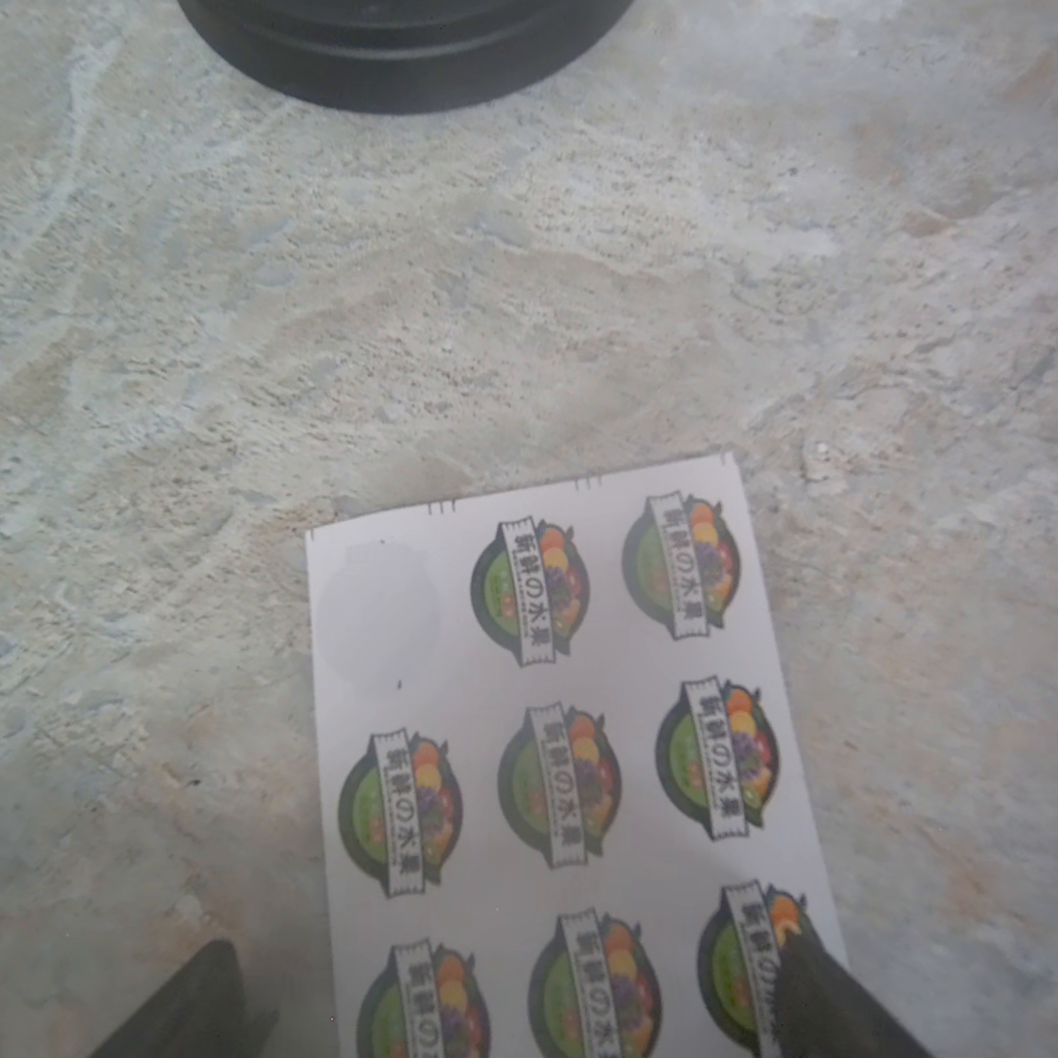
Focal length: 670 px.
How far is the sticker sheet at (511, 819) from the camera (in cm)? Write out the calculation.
Physical size ~ 7.2 cm
Endpoints: (325, 835), (809, 796)
Size in the image = sqrt((809 - 325)**2 + (835 - 796)**2) = 486 px
Distance from the camera = focal length * physical size / size in the image = 670 * 7.2 / 486 = 9.9 cm
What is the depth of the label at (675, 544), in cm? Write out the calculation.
Physical size ~ 2.3 cm
Endpoints: (667, 495), (692, 635)
Size in the image = sqrt((692 - 667)**2 + (635 - 495)**2) = 142 px
Distance from the camera = focal length * physical size / size in the image = 670 * 2.3 / 142 = 10.9 cm
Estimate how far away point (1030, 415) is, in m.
0.116
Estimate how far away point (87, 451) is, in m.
0.120
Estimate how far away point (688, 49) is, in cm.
14.0
